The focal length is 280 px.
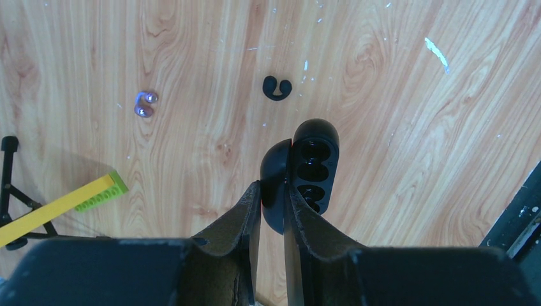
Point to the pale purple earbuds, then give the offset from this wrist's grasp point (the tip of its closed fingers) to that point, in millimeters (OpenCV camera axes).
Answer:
(143, 112), offset (-140, -64, 145)

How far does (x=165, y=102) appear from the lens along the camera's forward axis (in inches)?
11.77

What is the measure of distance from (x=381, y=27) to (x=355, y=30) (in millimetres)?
21

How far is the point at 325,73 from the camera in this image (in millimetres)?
247

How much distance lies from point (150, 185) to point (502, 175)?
374 millimetres

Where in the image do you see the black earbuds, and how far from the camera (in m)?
(277,88), 0.262 m

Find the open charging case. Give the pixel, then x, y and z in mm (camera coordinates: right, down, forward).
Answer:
(314, 164), at (20, 5, 144)

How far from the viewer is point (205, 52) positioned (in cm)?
26.7

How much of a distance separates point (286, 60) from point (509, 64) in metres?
0.175

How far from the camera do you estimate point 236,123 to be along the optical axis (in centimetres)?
28.7

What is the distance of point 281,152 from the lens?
129 mm

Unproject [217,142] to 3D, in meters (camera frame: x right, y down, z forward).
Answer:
(-0.063, -0.014, 0.300)

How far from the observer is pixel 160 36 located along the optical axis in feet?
0.896

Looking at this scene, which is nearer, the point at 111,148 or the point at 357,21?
the point at 357,21

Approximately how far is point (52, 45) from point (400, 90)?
37.4cm

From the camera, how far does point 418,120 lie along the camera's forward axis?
24.1 cm

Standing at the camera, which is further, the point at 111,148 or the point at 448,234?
the point at 111,148

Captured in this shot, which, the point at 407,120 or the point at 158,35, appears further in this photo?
the point at 158,35

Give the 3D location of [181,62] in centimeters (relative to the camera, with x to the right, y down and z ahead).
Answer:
(-9.5, -9.4, 27.7)

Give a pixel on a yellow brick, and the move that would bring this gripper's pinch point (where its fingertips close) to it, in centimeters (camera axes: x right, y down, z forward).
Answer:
(57,207), offset (-23.4, 3.9, 14.5)

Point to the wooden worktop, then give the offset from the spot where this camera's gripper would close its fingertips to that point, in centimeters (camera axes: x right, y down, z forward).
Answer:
[415,159], offset (13.0, -1.4, 10.4)

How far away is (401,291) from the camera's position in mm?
31
